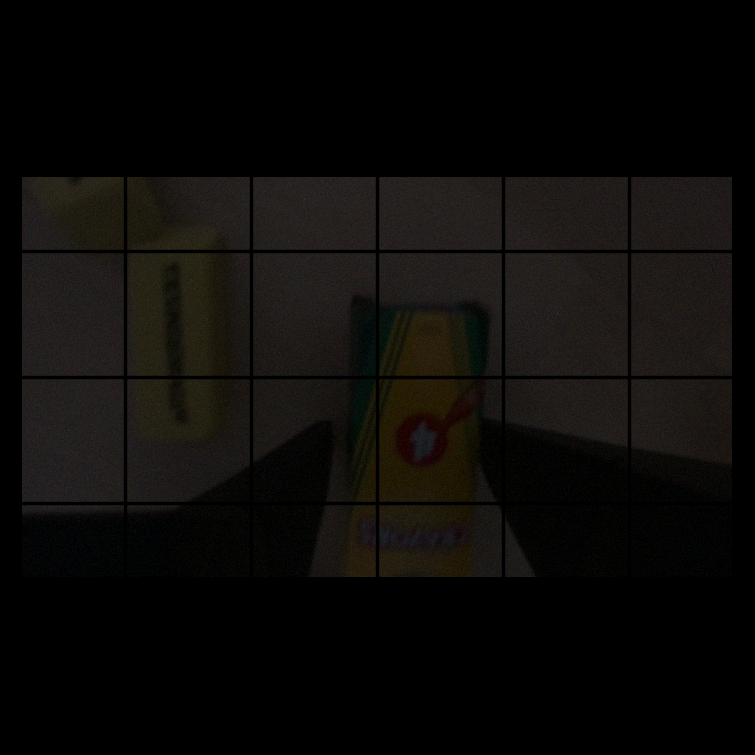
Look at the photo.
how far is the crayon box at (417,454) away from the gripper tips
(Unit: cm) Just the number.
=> 1.7
